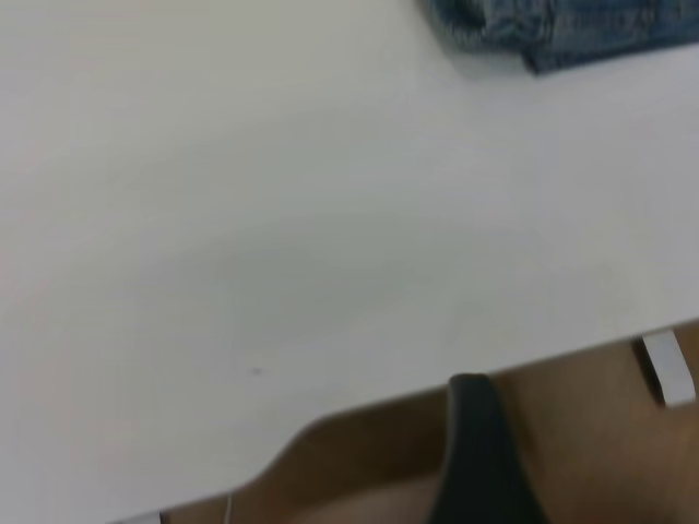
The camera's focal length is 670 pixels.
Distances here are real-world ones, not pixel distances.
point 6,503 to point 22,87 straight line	24 cm
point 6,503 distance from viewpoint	35 cm
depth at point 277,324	40 cm
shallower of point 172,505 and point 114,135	point 172,505
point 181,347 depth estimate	39 cm
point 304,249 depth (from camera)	41 cm
